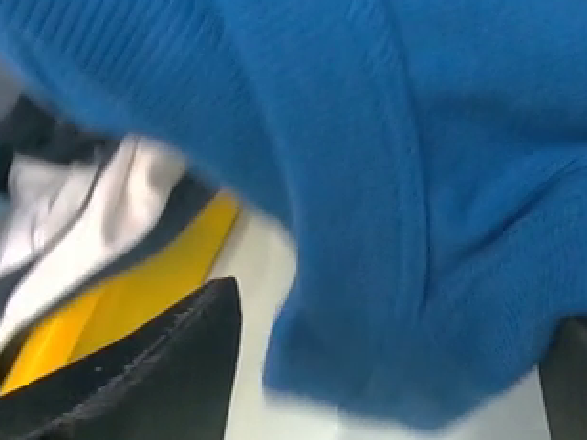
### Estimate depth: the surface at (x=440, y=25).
~11.8 centimeters

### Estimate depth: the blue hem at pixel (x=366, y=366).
~14.0 centimeters

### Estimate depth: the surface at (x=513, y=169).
~12.5 centimeters

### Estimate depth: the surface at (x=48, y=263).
~26.2 centimeters

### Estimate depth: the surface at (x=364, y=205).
~12.7 centimeters

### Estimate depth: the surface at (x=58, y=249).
~26.3 centimeters

